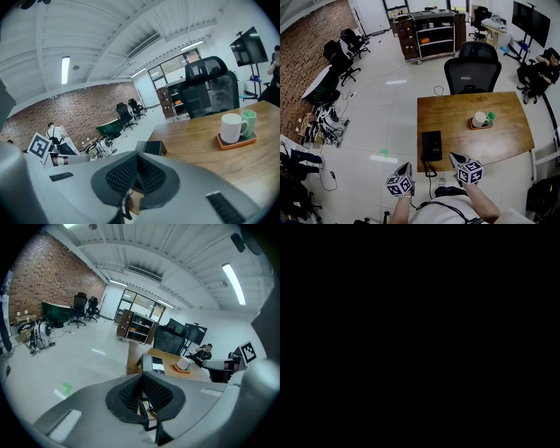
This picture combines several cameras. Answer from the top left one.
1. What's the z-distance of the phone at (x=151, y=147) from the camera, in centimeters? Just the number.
26.1
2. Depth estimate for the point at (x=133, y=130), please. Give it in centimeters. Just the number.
245.7
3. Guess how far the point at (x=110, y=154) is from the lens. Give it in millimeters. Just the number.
1501
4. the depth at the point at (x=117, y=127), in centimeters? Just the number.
285.0
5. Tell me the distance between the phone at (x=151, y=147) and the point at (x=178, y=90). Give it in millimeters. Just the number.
518
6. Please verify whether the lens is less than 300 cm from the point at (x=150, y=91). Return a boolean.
false
